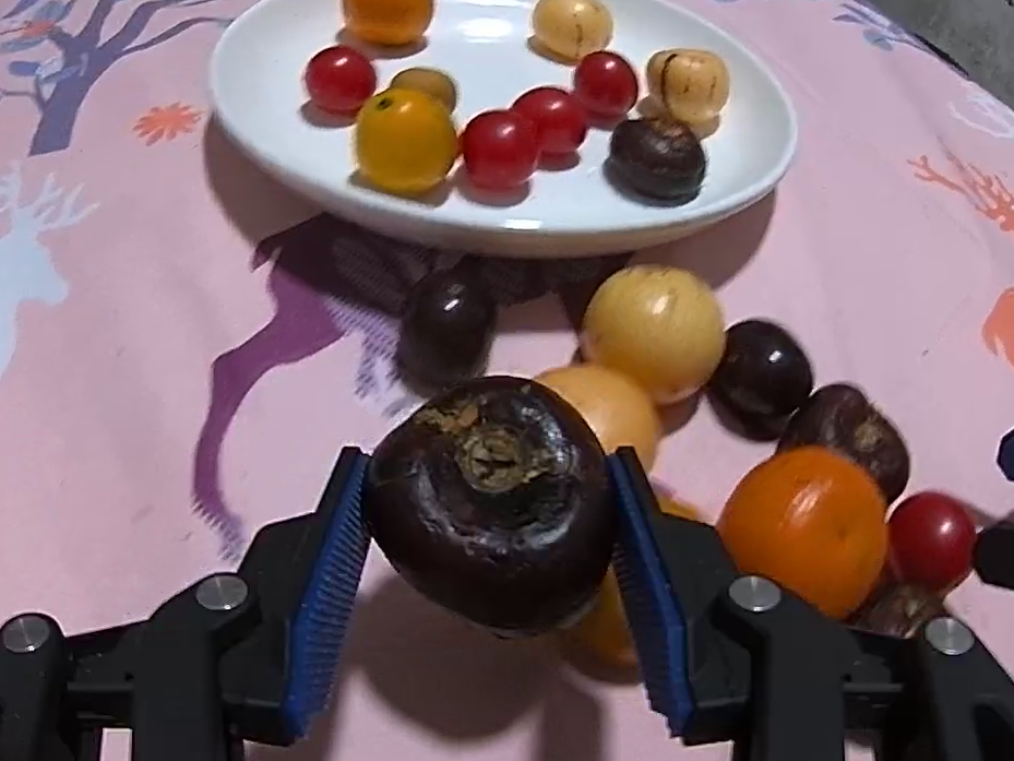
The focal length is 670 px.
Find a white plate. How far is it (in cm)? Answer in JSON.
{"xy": [480, 47], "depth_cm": 34.0}
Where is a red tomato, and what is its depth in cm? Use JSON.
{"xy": [559, 116], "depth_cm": 25.3}
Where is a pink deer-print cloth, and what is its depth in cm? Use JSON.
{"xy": [92, 353], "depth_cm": 19.1}
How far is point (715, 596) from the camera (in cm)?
7.8
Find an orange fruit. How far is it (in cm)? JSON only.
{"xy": [801, 520], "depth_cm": 13.3}
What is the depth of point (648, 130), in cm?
24.8
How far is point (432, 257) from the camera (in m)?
0.232
